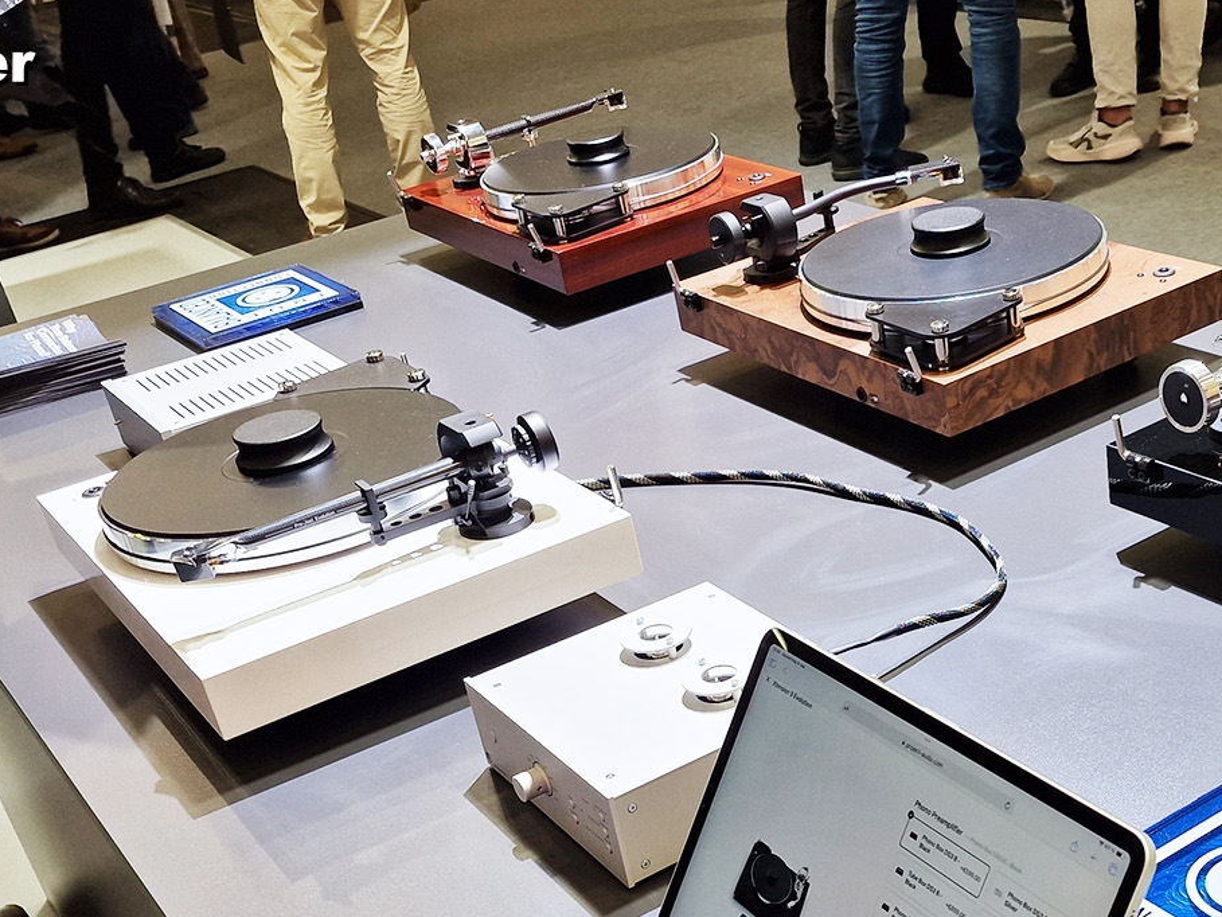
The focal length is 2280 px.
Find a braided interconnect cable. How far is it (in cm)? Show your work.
Position in the image: (842, 496)
Endpoints: (584, 480), (1006, 578)
Apparent size = √((1006 − 584)² + (578 − 480)²) = 433 px
Physical size ≈ 33.2 cm
Depth = focal length × physical size ÷ apparent size = 2280 × 33.2 ÷ 433 = 174.8 cm
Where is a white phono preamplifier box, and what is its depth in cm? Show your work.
Position in the image: (621, 724)
Endpoints: (537, 808), (744, 604)
Apparent size = √((744 − 537)² + (808 − 604)²) = 291 px
Physical size ≈ 17.9 cm
Depth = focal length × physical size ÷ apparent size = 2280 × 17.9 ÷ 291 = 140.2 cm
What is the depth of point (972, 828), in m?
1.021
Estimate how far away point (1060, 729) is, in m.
1.465
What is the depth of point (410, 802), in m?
1.498
